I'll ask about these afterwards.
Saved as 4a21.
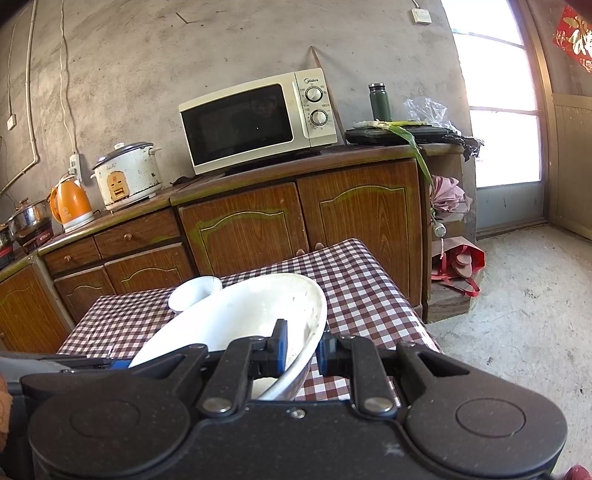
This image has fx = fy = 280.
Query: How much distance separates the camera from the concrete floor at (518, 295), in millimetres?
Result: About 967 mm.
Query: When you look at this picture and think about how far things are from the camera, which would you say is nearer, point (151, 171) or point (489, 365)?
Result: Point (489, 365).
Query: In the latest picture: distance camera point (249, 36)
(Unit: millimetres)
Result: About 943 mm.
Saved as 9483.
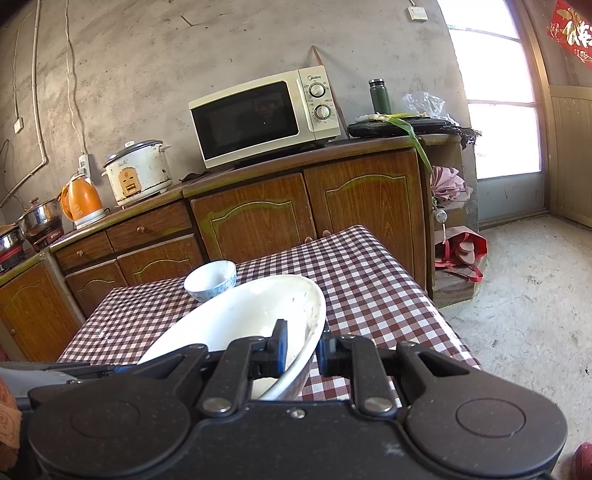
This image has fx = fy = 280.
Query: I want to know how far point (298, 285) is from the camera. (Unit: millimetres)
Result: About 173 mm.
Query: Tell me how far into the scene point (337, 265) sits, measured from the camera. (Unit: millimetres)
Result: About 656 mm.
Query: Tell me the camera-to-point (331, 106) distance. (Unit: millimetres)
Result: About 773 mm.
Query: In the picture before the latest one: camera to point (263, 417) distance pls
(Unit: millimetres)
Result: About 55 mm.
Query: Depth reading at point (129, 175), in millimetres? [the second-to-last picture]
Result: About 862 mm.
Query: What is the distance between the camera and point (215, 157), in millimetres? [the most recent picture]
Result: About 848 mm.
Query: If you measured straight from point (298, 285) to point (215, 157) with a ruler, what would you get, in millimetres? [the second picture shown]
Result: About 809 mm.
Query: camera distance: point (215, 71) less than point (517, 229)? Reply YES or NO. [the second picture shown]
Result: YES.
